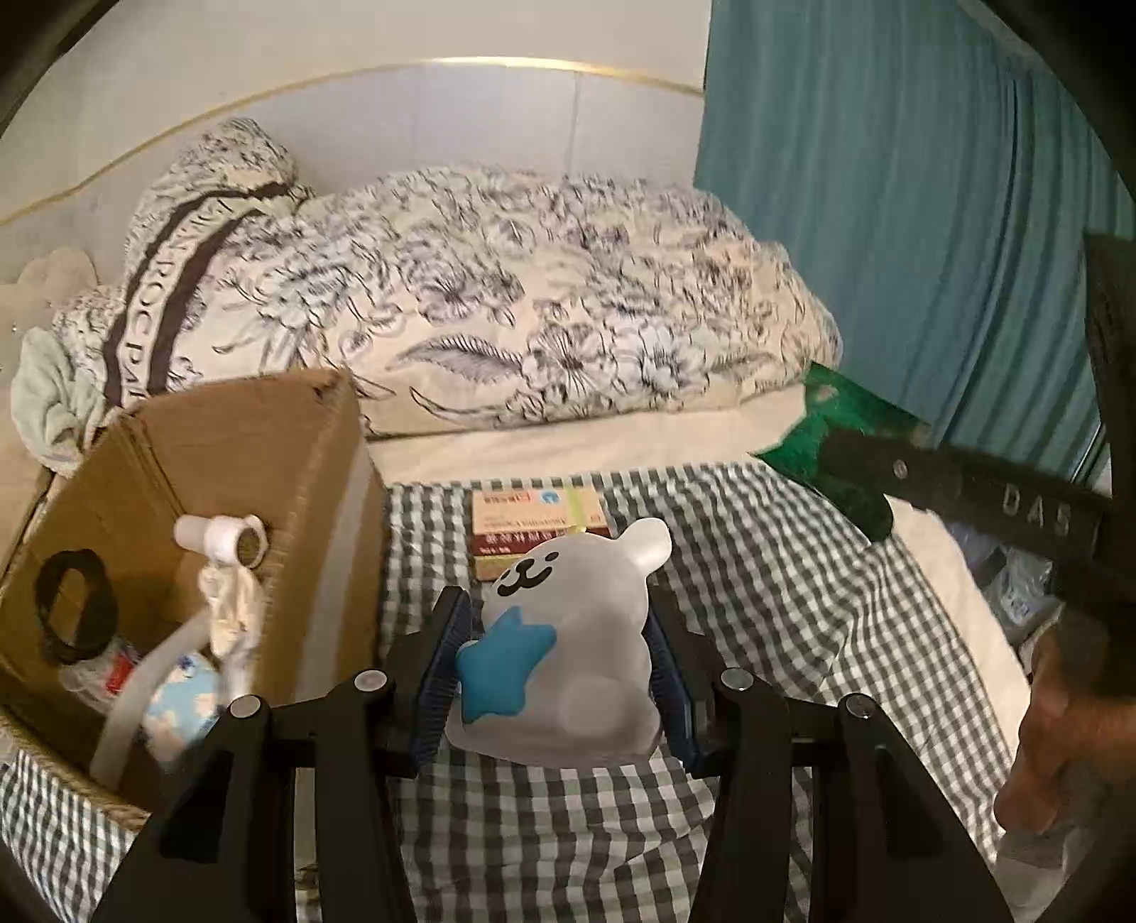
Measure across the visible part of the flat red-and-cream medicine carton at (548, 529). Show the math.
Actual size ~ 10.5 cm
Opposite edges: (470, 536), (607, 525)
Size in pixels = sqrt((607 - 470)**2 + (536 - 525)**2) = 137 px
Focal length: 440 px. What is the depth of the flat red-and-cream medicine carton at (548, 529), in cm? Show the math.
Depth = focal length * actual size / size in pixels = 440 * 10.5 / 137 = 33.7 cm
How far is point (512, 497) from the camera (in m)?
0.355
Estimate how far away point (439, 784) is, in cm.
20.3
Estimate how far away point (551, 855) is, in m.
0.168
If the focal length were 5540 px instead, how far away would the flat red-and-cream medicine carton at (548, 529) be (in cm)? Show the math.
Depth = focal length * actual size / size in pixels = 5540 * 10.5 / 137 = 424.6 cm
